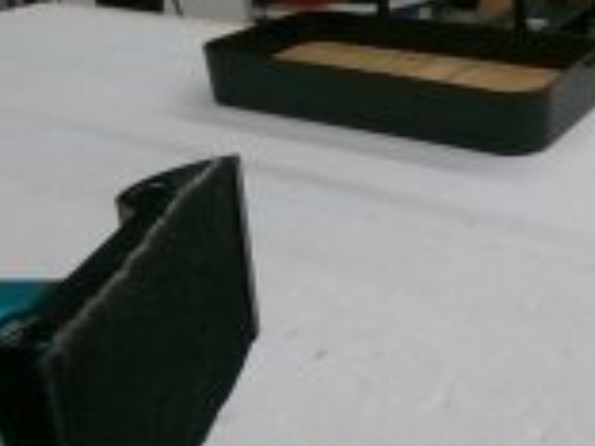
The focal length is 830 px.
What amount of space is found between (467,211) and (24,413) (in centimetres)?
25.8

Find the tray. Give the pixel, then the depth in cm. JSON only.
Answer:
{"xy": [394, 112], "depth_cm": 38.5}

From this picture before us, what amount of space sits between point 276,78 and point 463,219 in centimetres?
15.5

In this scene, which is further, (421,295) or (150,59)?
(150,59)

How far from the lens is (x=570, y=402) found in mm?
209

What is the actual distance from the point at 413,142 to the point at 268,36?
0.152 meters

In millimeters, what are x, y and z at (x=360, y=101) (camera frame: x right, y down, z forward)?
(30, -58, 396)

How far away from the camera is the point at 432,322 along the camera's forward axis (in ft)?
0.824

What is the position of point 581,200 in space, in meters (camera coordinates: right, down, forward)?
(0.109, -0.008, 0.308)

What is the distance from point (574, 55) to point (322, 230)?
0.615 ft

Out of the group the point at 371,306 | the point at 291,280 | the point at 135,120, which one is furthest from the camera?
the point at 135,120

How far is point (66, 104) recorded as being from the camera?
0.485m

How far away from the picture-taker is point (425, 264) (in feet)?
0.925

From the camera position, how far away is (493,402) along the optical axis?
214 mm

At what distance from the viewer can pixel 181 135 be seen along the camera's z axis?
0.421 metres

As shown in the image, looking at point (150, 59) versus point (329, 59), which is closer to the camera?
point (329, 59)

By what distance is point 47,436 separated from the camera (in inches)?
2.71

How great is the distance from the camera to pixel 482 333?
0.793 ft
